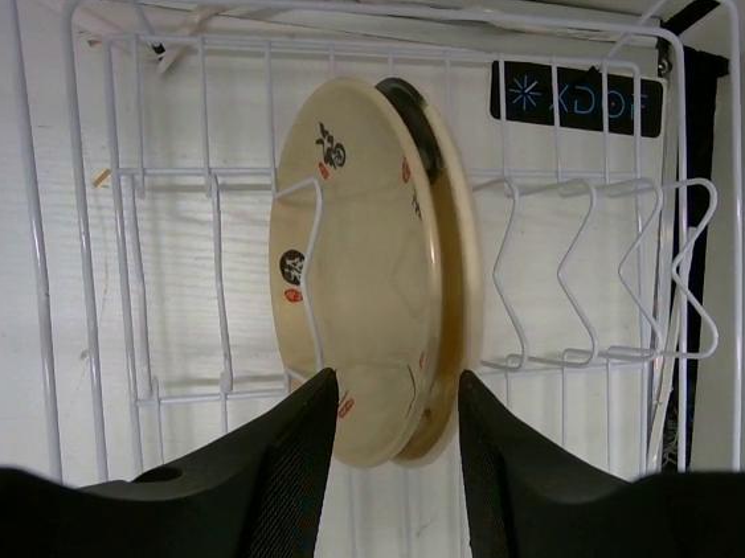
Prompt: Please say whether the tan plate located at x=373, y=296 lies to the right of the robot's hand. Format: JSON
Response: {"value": false}

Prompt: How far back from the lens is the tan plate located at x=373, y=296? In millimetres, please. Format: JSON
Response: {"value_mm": 197}

